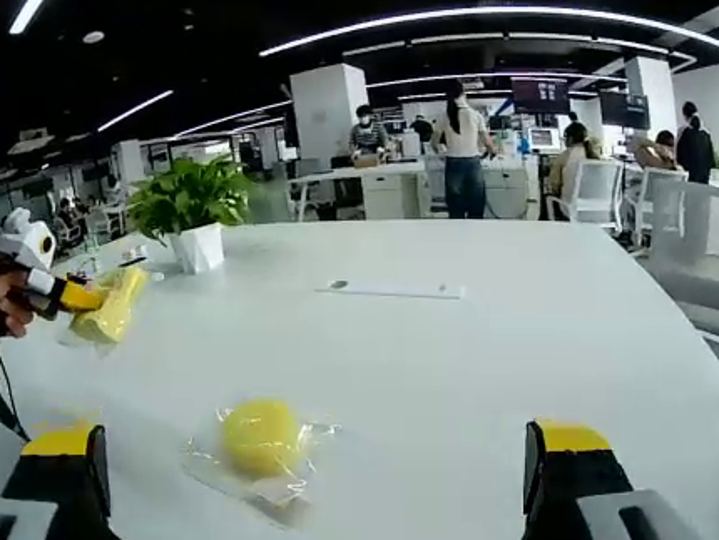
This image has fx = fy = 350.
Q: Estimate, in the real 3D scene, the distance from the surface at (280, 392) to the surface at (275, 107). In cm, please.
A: ~581 cm
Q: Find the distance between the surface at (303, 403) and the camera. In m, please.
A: ~0.39 m
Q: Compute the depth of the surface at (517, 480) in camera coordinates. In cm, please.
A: ~25 cm
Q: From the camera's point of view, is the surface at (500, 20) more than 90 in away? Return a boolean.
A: true
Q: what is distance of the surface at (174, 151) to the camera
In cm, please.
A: ~523 cm
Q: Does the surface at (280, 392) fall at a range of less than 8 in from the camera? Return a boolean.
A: false
